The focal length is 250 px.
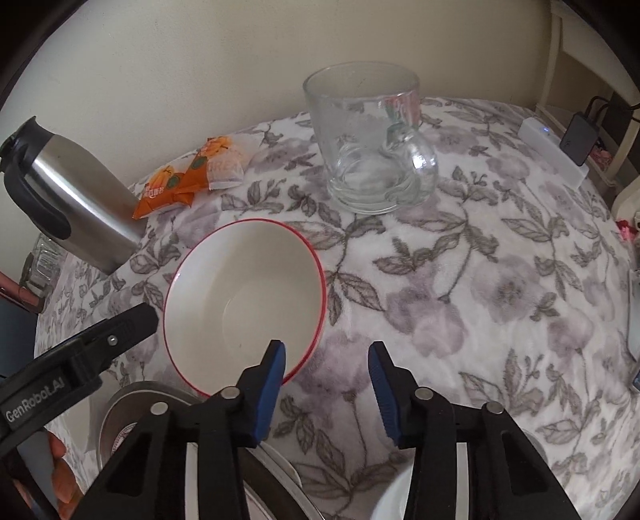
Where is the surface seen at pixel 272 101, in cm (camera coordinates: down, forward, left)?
(-29.1, 31.0, 8.4)

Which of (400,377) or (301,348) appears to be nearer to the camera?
(400,377)

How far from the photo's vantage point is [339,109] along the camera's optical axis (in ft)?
0.401

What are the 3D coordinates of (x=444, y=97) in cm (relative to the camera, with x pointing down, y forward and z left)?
(-29.1, 27.2, -19.0)

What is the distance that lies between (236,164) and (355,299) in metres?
0.196

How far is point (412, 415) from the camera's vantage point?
0.226 ft

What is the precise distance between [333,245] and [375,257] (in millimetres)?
37

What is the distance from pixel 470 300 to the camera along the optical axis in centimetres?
16.3

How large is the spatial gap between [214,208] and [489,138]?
352 millimetres

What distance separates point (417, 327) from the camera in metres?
0.166

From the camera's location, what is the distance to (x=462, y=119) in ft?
0.801

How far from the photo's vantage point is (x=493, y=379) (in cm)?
13.8

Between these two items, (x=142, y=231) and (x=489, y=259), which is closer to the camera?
(x=489, y=259)

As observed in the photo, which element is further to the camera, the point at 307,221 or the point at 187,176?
the point at 187,176

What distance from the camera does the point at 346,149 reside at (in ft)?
0.504

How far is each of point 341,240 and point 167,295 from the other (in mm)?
142

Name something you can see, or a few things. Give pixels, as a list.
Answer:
- steel tray (119,412)
- steel thermos jug (80,199)
- white box (556,152)
- clear glass mug (368,140)

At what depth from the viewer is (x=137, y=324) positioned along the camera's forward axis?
0.104 m
